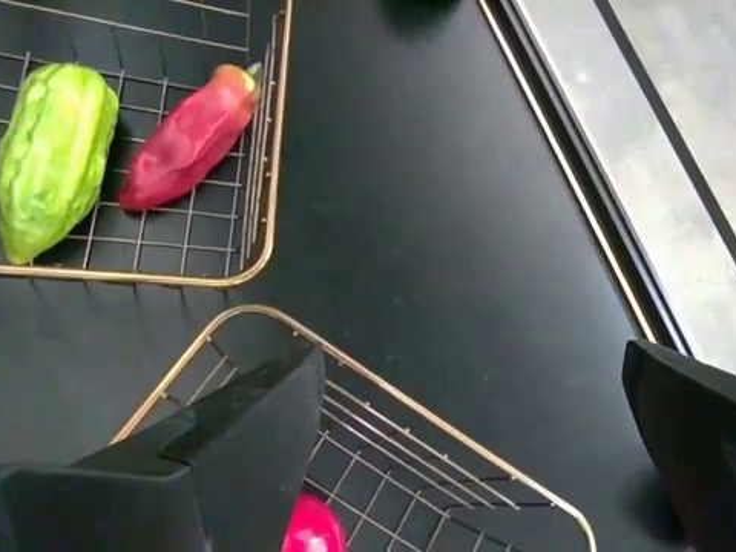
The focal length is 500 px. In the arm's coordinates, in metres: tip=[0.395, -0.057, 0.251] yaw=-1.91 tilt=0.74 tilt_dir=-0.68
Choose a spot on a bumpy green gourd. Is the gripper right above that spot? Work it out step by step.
Bumpy green gourd: at (49, 154)
Going straight down, the gripper lands at: (338, 418)
Gap right in the image ≈ -0.184 m
Gap up in the image ≈ 0.141 m
Image right, in the arm's axes = (cos(yaw), sin(yaw)) = (cos(-1.91), sin(-1.91)) = (-0.333, -0.943)
Image up, in the arm's axes = (-sin(yaw), cos(yaw)) = (0.943, -0.333)
Move = gap right * image right + gap up * image up = -0.184 * (-0.333, -0.943) + 0.141 * (0.943, -0.333) = (0.194, 0.127) m
Target = tip + move = (0.395, -0.057) + (0.194, 0.127) = (0.589, 0.070) m
Length of the move = sqrt(0.194^2 + 0.127^2) = 0.232 m
Lined up (within 0.02 m)? 0.232 >= 0.02, so no
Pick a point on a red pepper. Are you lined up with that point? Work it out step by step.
Red pepper: at (187, 137)
Going straight down, the gripper lands at: (338, 418)
Gap right in the image ≈ -0.117 m
Gap up in the image ≈ 0.176 m
Image right, in the arm's axes = (cos(yaw), sin(yaw)) = (cos(-1.91), sin(-1.91)) = (-0.333, -0.943)
Image up, in the arm's axes = (-sin(yaw), cos(yaw)) = (0.943, -0.333)
Move = gap right * image right + gap up * image up = -0.117 * (-0.333, -0.943) + 0.176 * (0.943, -0.333) = (0.205, 0.052) m
Target = tip + move = (0.395, -0.057) + (0.205, 0.052) = (0.600, -0.005) m
Length of the move = sqrt(0.205^2 + 0.052^2) = 0.211 m
Lined up (within 0.02 m)? 0.211 >= 0.02, so no
